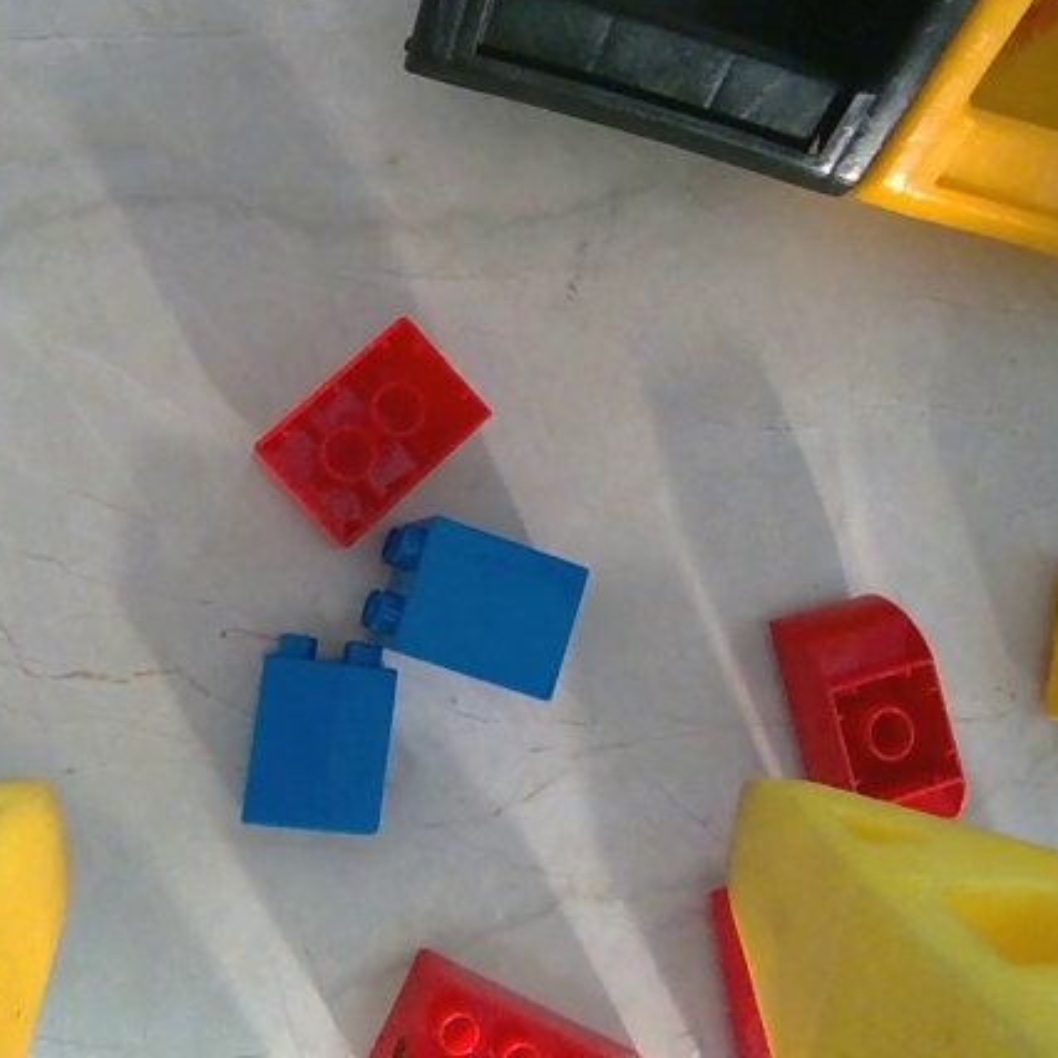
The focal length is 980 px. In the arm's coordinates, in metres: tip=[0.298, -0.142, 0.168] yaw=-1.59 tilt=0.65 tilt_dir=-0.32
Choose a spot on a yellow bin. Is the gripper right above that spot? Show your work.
Yellow bin: at (1046, 137)
Where the gripper would land: (268, 711)
Error right in the picture ~ 0.187 m
Error up in the picture ~ 0.139 m
Picture right, in the arm's axes = (cos(yaw), sin(yaw)) = (cos(-1.59), sin(-1.59)) = (-0.019, -1.000)
Picture up, in the arm's axes = (-sin(yaw), cos(yaw)) = (1.000, -0.019)
Move = error right * picture right + error up * picture up = 0.187 * (-0.019, -1.000) + 0.139 * (1.000, -0.019) = (0.135, -0.190) m
Goal = tip + move = (0.298, -0.142) + (0.135, -0.190) = (0.433, -0.332) m
Length of the move = sqrt(0.135**2 + (-0.190)**2) = 0.233 m
Lined up (within 0.02 m)? 0.233 >= 0.02, so no
